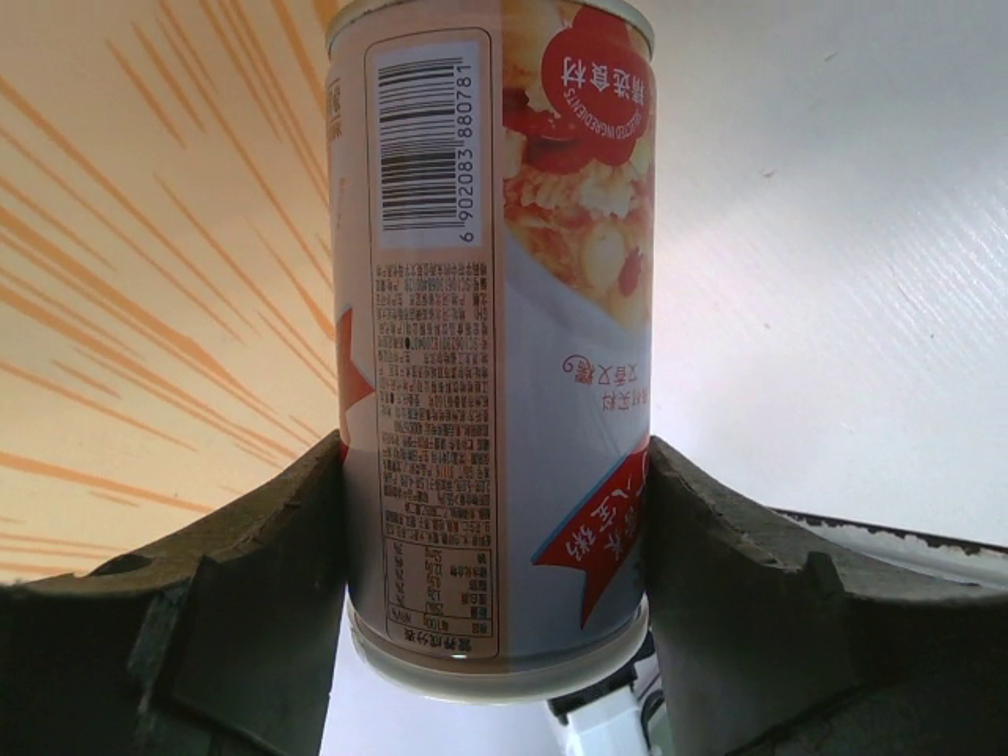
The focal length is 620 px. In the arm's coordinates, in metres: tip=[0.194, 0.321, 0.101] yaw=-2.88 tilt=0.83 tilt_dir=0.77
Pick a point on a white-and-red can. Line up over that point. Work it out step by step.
White-and-red can: pixel (490, 348)
Spot straight below the gripper: (737, 202)
Error right in the picture ≈ -0.004 m
Error up in the picture ≈ 0.059 m (measured parallel to the ground, though from here the point appears below the landing spot)
Picture right, in the arm's axes = (cos(yaw), sin(yaw)) = (cos(-2.88), sin(-2.88)) = (-0.966, -0.259)
Picture up, in the arm's axes = (-sin(yaw), cos(yaw)) = (0.259, -0.966)
Move = error right · picture right + error up · picture up = -0.004 · (-0.966, -0.259) + 0.059 · (0.259, -0.966) = (0.019, -0.056) m
Goal = tip + move = (0.194, 0.321) + (0.019, -0.056) = (0.213, 0.265) m
Distance to move = √(0.019² + (-0.056)²) = 0.059 m
Lined up before moving (within 0.02 m)? 0.059 ≥ 0.02, so no
